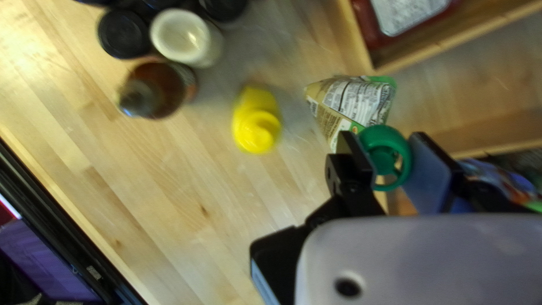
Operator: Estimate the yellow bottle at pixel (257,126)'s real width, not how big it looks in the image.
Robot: 4.7 cm
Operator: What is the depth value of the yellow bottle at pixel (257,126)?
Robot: 25.3 cm
